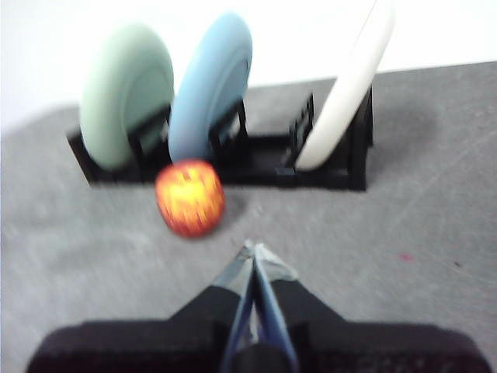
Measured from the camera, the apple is 336 millimeters away.
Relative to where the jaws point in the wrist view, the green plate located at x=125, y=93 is 22 millimeters up.
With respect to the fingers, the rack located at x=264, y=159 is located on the right.
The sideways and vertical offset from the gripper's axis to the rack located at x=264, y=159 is 14 millimeters right and 68 millimeters down.
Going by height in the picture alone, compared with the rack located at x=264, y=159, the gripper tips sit lower.
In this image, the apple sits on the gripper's left.
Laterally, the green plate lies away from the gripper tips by 154 millimeters left.
